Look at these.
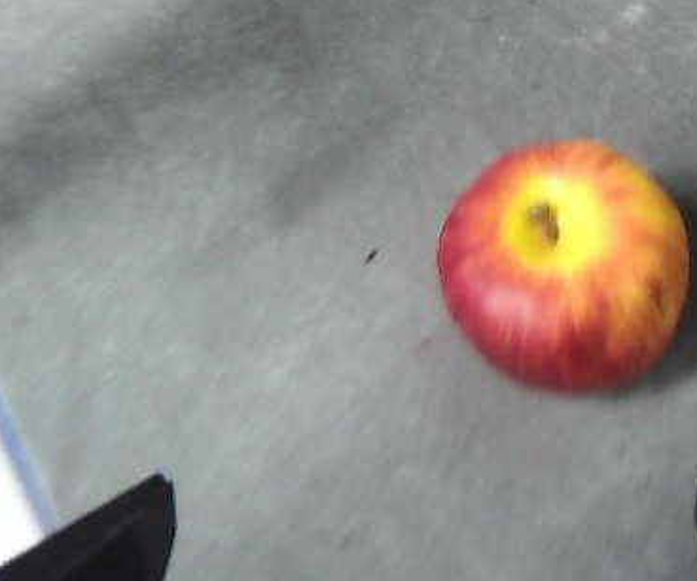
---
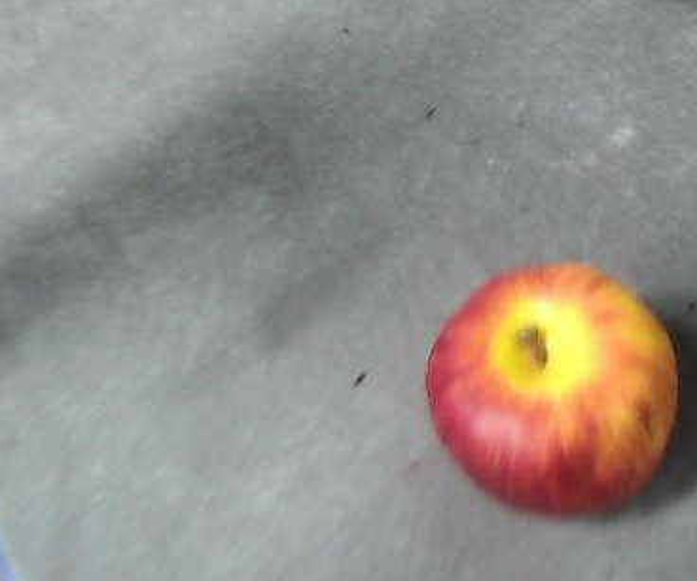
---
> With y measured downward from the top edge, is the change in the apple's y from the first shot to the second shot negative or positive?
Positive
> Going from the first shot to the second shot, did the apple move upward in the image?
No
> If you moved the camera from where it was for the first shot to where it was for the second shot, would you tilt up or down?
Up
